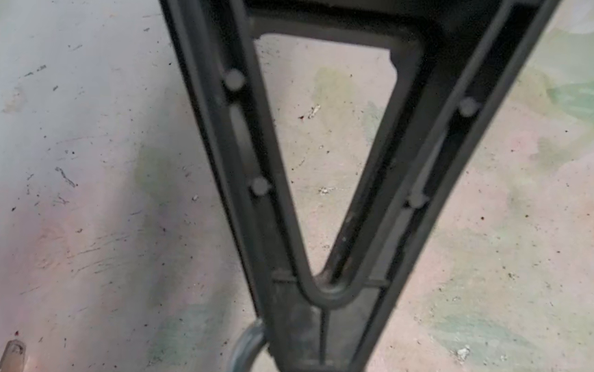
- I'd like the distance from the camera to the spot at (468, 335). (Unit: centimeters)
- Around 23.8 centimeters.
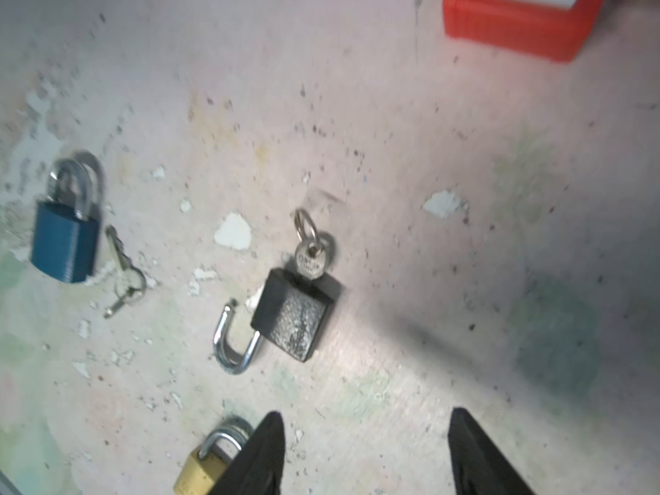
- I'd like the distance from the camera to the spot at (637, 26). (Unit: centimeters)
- Around 9.2 centimeters.
